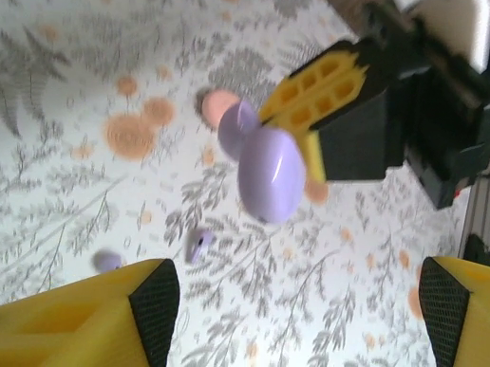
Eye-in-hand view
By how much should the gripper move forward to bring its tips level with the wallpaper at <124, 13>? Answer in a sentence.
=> Measured along the approach axis, the fingertips are short of the wallpaper at <124, 13> by 13.8 inches.
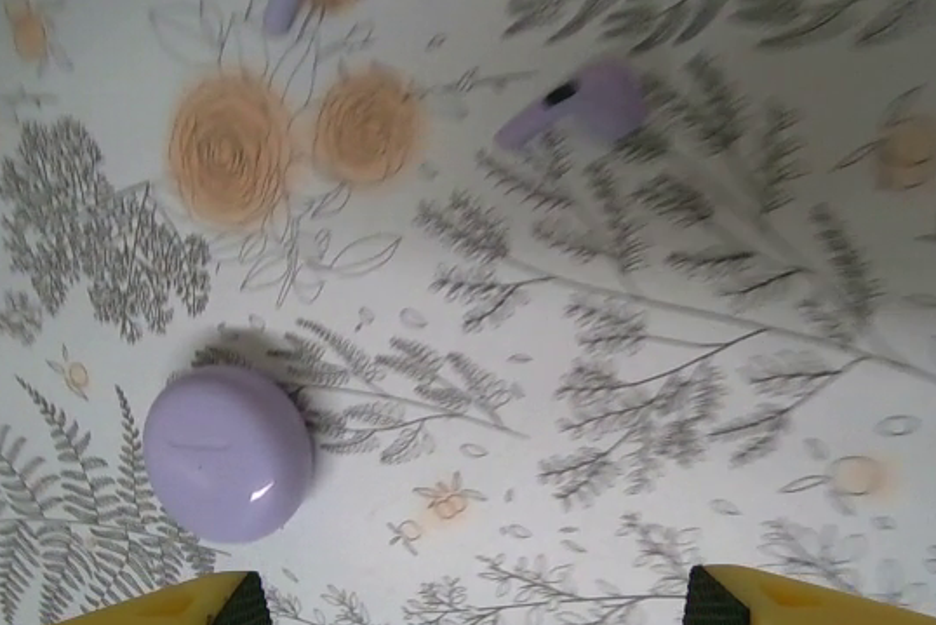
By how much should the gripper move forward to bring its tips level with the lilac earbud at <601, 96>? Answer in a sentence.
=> Measured along the approach axis, the fingertips are short of the lilac earbud at <601, 96> by 3.0 inches.
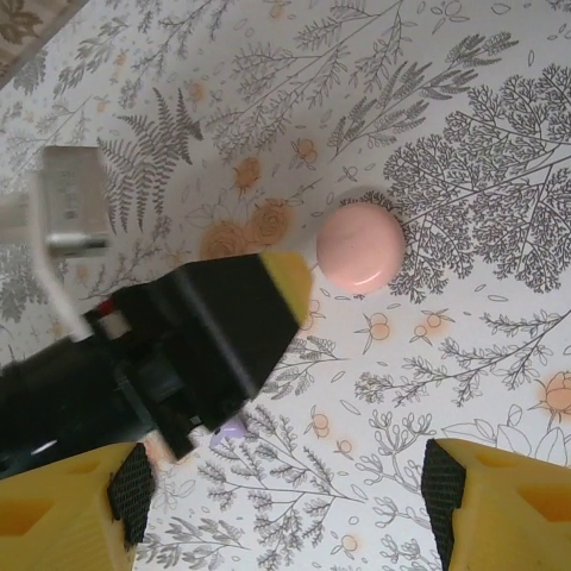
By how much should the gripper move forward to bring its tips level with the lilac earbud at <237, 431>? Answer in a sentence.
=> Measured along the approach axis, the fingertips are short of the lilac earbud at <237, 431> by 6.4 inches.
